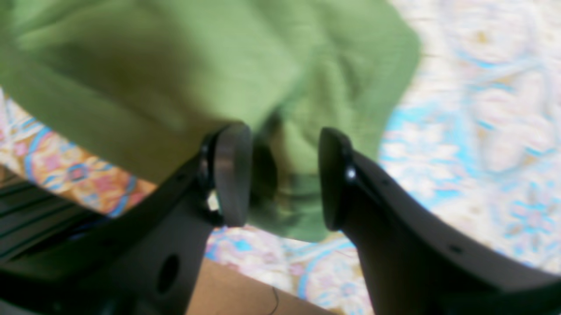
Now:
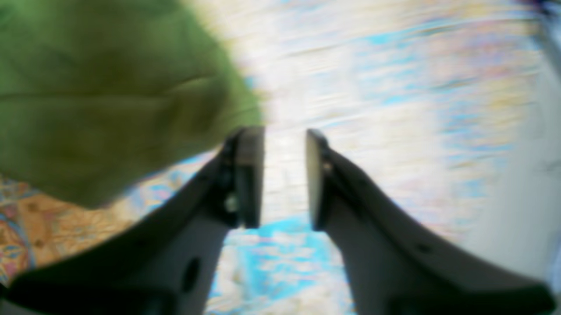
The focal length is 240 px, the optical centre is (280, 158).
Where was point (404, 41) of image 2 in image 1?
out of view
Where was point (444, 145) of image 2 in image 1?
out of view
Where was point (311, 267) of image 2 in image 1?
[453, 171]
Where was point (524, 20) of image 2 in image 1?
out of view
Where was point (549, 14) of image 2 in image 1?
out of view
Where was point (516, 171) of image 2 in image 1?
out of view
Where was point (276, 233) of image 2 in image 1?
[403, 125]
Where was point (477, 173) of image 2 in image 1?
out of view
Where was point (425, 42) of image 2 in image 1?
out of view
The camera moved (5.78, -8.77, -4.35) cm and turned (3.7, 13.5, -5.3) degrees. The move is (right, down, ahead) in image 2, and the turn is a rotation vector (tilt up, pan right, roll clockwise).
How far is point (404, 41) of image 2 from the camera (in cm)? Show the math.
In image 1: out of view, so can't triangulate
Estimated depth ≈ 28.8 cm
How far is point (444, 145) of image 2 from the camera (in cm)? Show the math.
In image 1: out of view, so can't triangulate
Estimated depth ≈ 30.8 cm
